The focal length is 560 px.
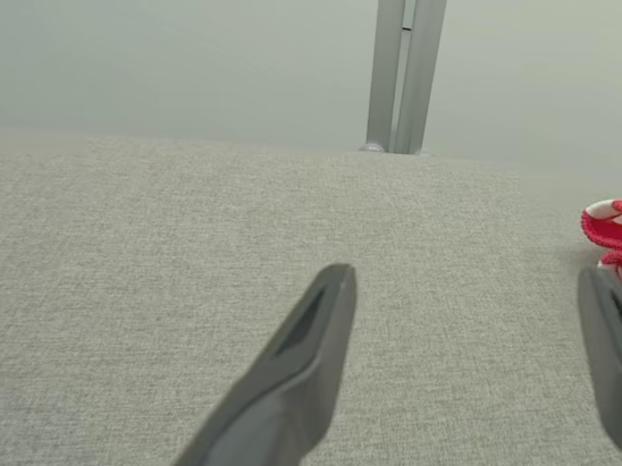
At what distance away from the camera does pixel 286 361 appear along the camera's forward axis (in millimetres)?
84

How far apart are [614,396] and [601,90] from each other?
2.550 ft

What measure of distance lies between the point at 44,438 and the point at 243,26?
1.910ft

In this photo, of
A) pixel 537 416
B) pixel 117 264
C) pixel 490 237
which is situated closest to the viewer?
pixel 537 416

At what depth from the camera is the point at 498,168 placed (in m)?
0.436

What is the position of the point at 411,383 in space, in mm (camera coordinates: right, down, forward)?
(43, 65, 235)

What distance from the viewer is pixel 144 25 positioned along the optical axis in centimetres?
70.8

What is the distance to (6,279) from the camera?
0.291m

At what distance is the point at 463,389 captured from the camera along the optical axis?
23.2 cm

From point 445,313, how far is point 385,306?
0.100 feet

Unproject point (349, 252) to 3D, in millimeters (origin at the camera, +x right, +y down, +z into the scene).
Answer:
(22, 10, 314)

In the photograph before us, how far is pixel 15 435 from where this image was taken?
0.220 meters

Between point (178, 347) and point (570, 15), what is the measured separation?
2.163 ft

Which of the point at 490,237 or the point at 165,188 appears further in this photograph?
the point at 165,188

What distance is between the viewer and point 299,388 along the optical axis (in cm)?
8.0

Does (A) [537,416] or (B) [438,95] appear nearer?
(A) [537,416]

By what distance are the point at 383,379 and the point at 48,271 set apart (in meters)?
0.170

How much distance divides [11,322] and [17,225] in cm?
8.1

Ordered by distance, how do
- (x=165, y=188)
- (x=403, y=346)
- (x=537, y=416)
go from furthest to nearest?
(x=165, y=188) > (x=403, y=346) > (x=537, y=416)

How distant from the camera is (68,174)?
1.268ft

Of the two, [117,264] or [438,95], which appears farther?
[438,95]

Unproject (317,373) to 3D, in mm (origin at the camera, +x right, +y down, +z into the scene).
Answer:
(1, 21, 83)

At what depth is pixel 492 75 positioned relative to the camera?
0.715 metres
